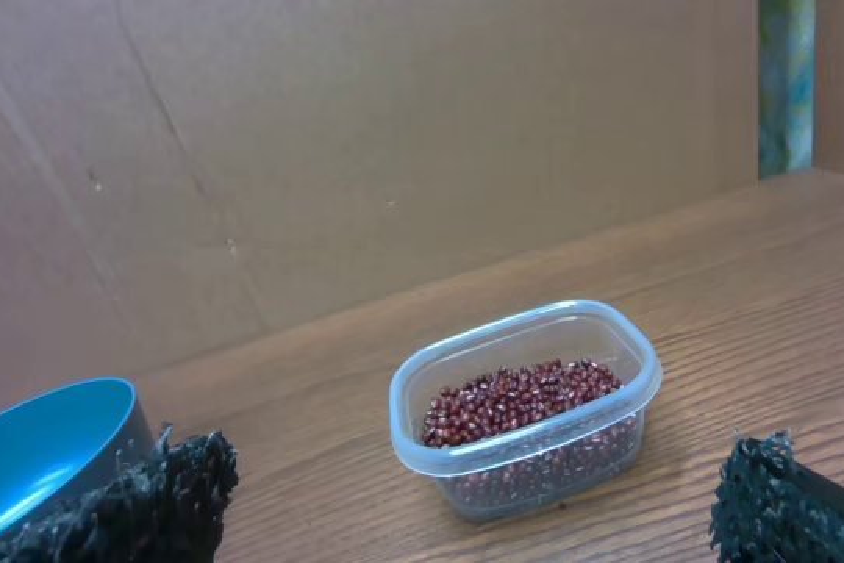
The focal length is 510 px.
does the tool need to go right to center on the blue bowl at (x=57, y=438) nope
would 9.8 centimetres of forward travel leave the gripper short of the blue bowl at (x=57, y=438) yep
